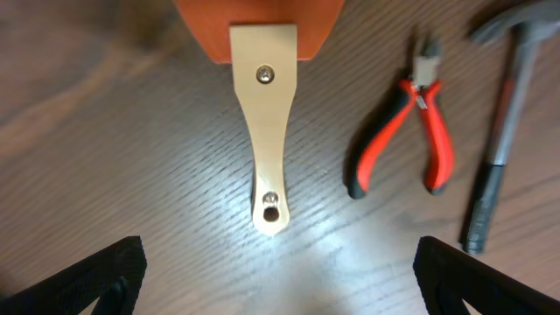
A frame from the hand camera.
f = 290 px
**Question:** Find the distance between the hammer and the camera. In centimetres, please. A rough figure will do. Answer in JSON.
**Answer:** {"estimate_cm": 16}

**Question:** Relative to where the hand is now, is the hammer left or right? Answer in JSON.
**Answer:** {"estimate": "right"}

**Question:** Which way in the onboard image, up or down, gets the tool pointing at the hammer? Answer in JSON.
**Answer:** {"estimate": "up"}

